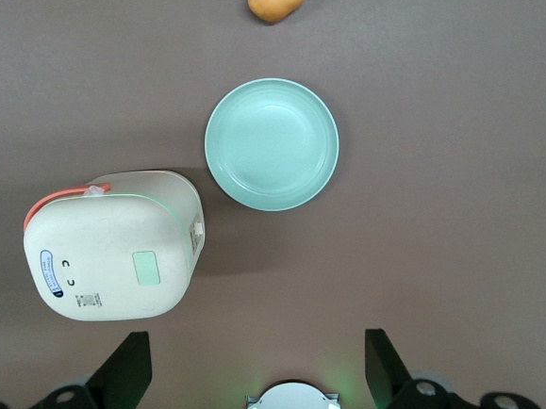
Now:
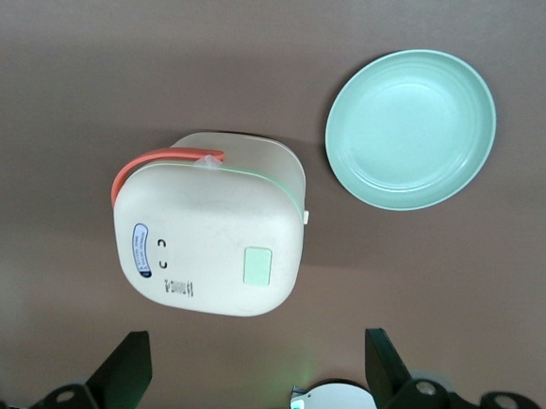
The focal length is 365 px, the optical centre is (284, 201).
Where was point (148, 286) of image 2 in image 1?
[63, 305]
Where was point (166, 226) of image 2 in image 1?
[66, 248]
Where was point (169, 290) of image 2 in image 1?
[81, 305]
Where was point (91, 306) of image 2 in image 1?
[42, 356]
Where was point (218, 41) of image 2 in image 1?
[107, 100]
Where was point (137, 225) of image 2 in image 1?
[42, 252]
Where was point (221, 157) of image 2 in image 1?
[106, 187]
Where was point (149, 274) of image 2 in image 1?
[61, 293]
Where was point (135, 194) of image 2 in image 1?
[37, 227]
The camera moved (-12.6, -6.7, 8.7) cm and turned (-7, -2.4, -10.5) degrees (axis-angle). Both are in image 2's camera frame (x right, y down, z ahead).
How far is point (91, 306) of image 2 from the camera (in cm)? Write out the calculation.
Same point in image 1: (42, 356)
Lens distortion: small
With the camera's turn undone = (42, 356) rotated by (7, 2.4, 10.5) degrees = (53, 261)
Parallax in y = 261 − 306 = -45 px
Pixels from centre = 261 − 201 = 60 px
Depth = (focal length × move down − pixels from centre × move ahead) ÷ parallax = (365 × (-6.7) − 60 × 8.7) ÷ (-45) = (-2445.5 − 522) ÷ (-45) = -2967.5 ÷ (-45) = 65.9 cm
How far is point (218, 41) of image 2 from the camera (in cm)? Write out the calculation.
Same point in image 1: (107, 100)
Lens distortion: small
With the camera's turn undone = (107, 100) rotated by (7, 2.4, 10.5) degrees = (143, 22)
Parallax in x = 143 − 218 = -75 px
Pixels from centre = 143 − 284 = -141 px
Depth = (focal length × move right − pixels from centre × move ahead) ÷ parallax = (365 × (-12.6) − (-141) × 8.7) ÷ (-75) = (-4599 − (-1226.7)) ÷ (-75) = -3372.3 ÷ (-75) = 45.0 cm
